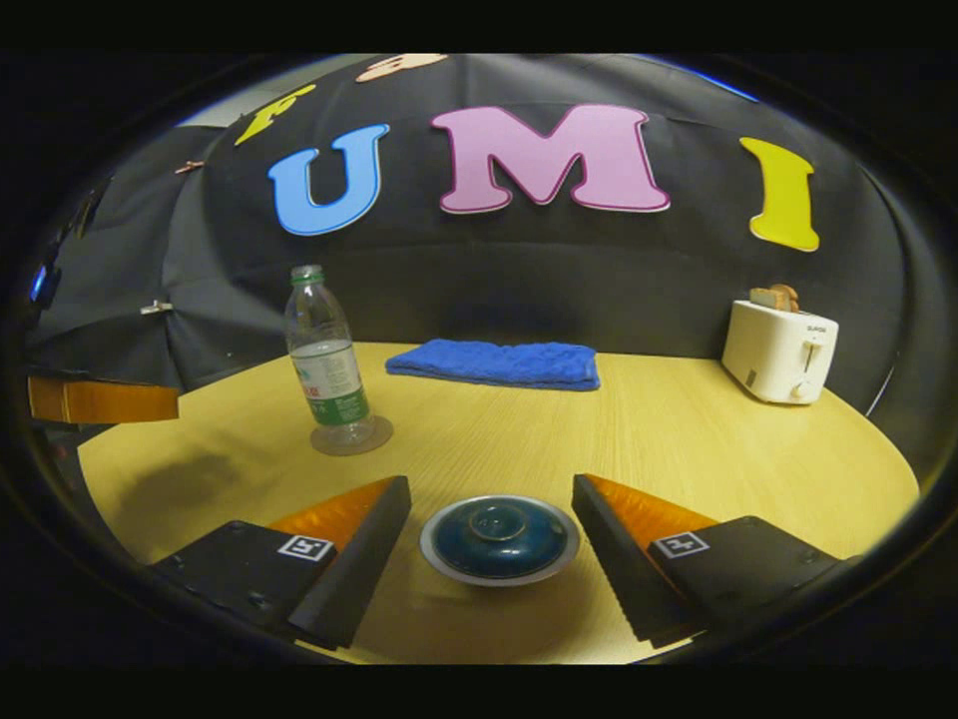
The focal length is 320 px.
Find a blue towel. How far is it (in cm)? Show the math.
Position in the image: (496, 362)
Edge pixels: (391, 358), (597, 368)
Size in pixels = sqrt((597 - 391)**2 + (368 - 358)**2) = 206 px
Real size ~ 33.7 cm
Depth = focal length * real size / size in pixels = 320 * 33.7 / 206 = 52.3 cm
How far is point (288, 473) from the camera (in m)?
0.252
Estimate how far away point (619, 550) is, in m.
0.086
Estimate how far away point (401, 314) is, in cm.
66.3
